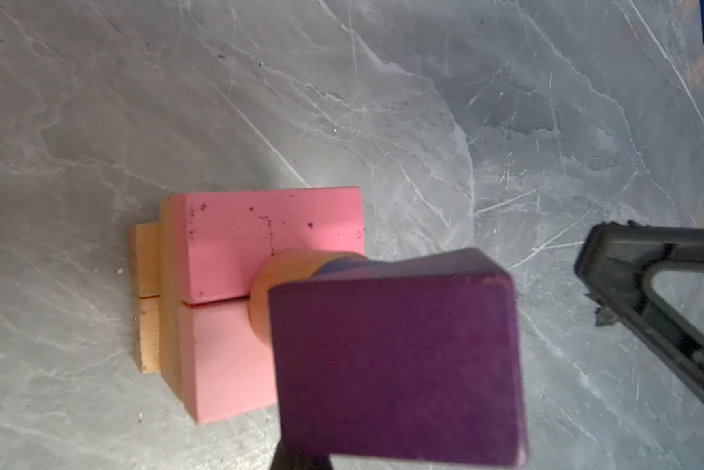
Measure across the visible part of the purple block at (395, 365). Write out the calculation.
Actual size: about 4.1 cm
Opposite edges: (275, 376), (518, 354)
Apparent size = sqrt((518 - 275)^2 + (376 - 354)^2) = 244 px
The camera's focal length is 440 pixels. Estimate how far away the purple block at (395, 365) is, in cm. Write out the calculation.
Distance from the camera = focal length * actual size / apparent size = 440 * 4.1 / 244 = 7.4 cm
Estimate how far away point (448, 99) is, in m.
0.258
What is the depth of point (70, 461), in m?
0.156
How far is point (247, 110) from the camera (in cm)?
19.4
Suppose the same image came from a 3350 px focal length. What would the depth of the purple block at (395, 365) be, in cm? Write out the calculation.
Distance from the camera = focal length * actual size / apparent size = 3350 * 4.1 / 244 = 56.3 cm
